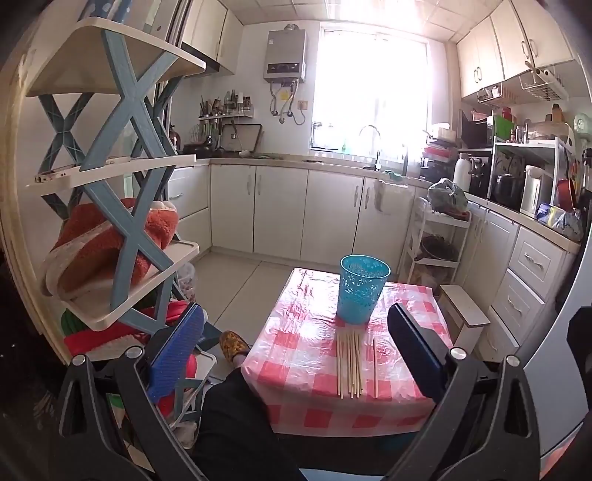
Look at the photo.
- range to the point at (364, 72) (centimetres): 163.7
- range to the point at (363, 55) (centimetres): 157.6
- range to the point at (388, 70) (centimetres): 158.0
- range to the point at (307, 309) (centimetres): 63.2
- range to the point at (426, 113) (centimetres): 164.3
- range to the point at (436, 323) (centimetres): 56.8
